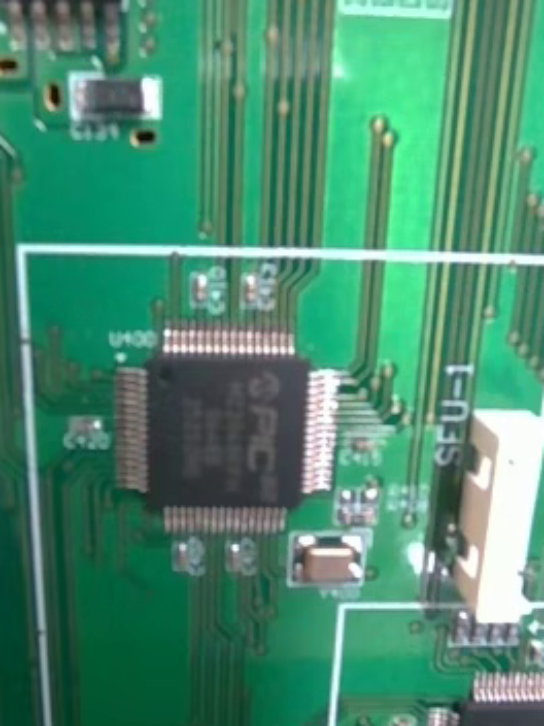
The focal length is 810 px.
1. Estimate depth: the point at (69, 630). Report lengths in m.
0.053m.
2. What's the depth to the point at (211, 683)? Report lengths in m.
0.055m.
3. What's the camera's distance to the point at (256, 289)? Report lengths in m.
0.049m.
